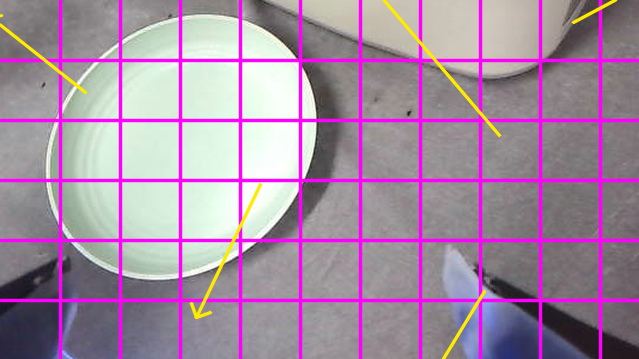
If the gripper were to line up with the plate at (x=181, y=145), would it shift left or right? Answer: Left!
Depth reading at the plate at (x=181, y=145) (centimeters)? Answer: It's 39.0 cm away.
